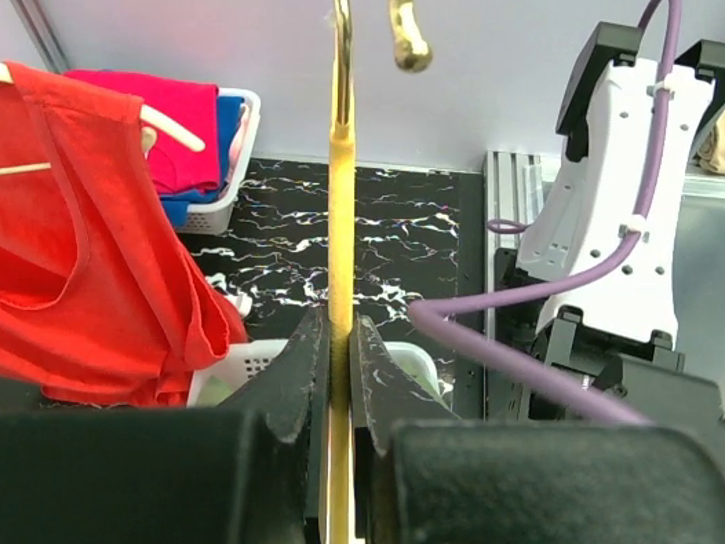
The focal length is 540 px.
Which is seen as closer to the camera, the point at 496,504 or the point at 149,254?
the point at 496,504

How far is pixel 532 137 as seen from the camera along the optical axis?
897 millimetres

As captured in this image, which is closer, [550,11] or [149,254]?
[149,254]

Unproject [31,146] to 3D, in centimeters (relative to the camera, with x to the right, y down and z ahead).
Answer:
(-23.8, -9.0, 37.5)

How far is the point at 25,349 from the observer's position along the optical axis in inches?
21.76

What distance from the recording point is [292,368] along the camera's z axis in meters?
0.103

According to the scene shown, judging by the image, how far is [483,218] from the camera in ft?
2.790

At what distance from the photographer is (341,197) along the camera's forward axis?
129mm

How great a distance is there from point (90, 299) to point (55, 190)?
0.137 metres

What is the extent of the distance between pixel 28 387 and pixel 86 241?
14.32 inches

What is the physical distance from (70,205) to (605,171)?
14.90 inches

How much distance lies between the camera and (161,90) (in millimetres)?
816

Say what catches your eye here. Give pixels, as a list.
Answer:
- yellow hanger (339,196)

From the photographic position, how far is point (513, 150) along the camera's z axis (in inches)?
36.37

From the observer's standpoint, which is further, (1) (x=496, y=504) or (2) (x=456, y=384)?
(2) (x=456, y=384)

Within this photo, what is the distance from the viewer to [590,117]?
0.346 m

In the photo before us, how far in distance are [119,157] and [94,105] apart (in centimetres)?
4.3

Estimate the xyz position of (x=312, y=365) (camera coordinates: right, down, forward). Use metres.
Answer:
(-0.010, 0.018, 0.102)
